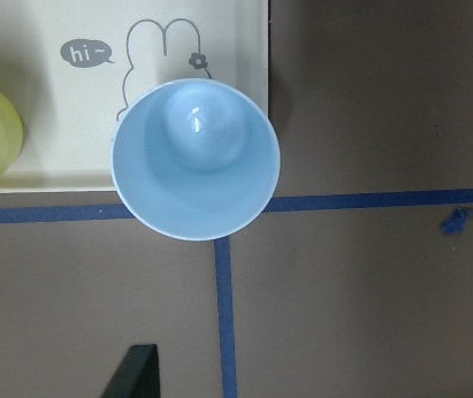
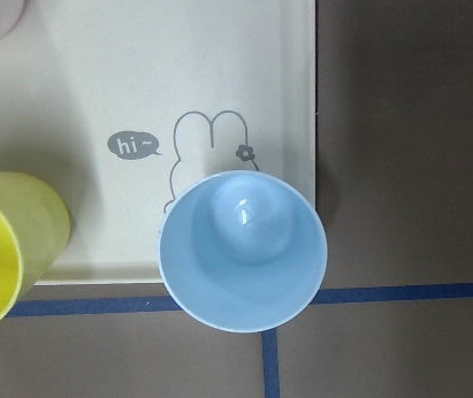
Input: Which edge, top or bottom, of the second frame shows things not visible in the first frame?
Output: Top.
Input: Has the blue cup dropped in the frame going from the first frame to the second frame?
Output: Yes.
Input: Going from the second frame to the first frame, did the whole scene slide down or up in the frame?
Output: Up.
